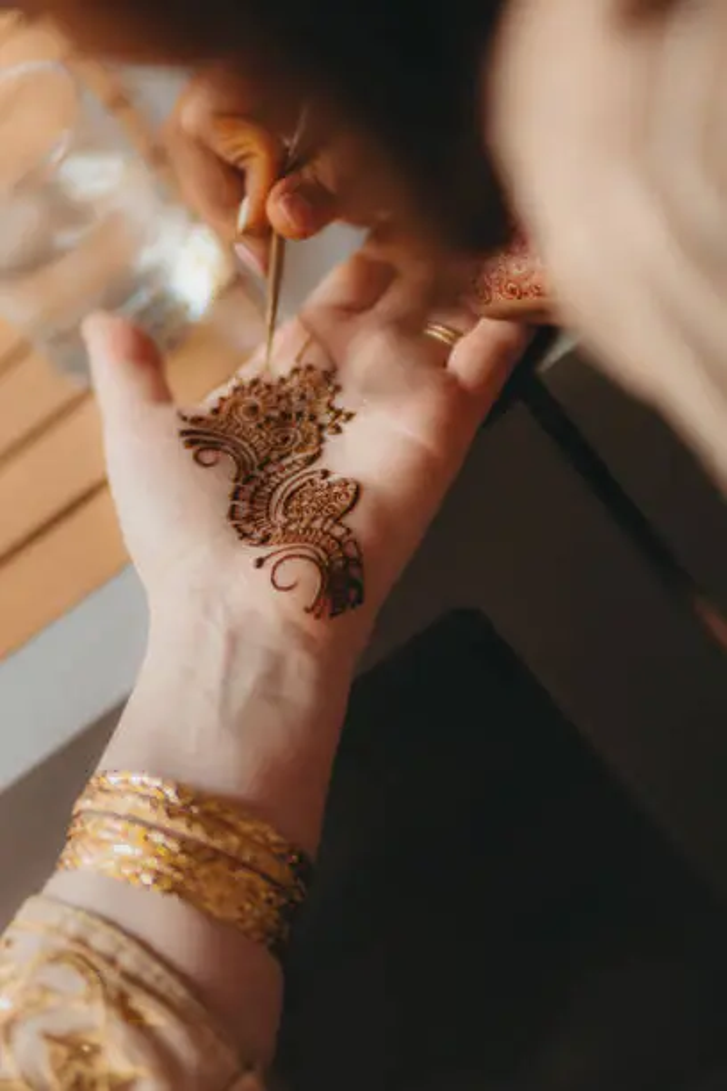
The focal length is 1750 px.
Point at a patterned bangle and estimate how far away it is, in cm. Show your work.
Location: (182, 876)
Opposite edges: (70, 829), (291, 918)
Size in pixels = √((291 - 70)² + (918 - 829)²) = 238 px
Physical size ≈ 6.1 cm
Depth = focal length · physical size / size in pixels = 1750 · 6.1 / 238 = 44.9 cm
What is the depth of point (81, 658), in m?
0.513
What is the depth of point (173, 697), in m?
0.489
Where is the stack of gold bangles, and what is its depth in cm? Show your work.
Location: (189, 853)
Opposite edges: (77, 804), (303, 899)
Size in pixels = √((303 - 77)² + (899 - 804)²) = 245 px
Physical size ≈ 6.4 cm
Depth = focal length · physical size / size in pixels = 1750 · 6.4 / 245 = 45.7 cm
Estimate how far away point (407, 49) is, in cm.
30.2
